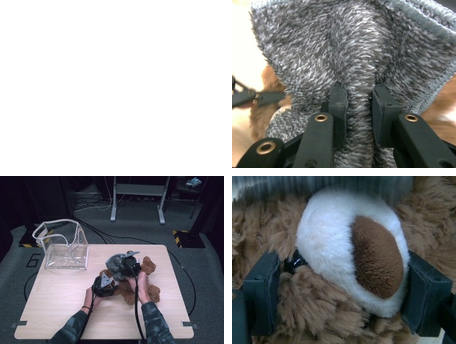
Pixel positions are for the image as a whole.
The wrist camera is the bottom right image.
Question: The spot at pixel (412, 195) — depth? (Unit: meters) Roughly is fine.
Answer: ~0.15 m

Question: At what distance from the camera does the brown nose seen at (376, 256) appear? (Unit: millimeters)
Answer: ~83 mm

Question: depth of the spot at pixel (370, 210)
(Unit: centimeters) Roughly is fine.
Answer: ~9 cm

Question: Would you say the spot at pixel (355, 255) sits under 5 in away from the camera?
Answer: yes

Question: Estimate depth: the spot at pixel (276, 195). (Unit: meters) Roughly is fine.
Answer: ~0.11 m

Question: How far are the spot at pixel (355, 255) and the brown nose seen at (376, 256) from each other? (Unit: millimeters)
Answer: ~8 mm

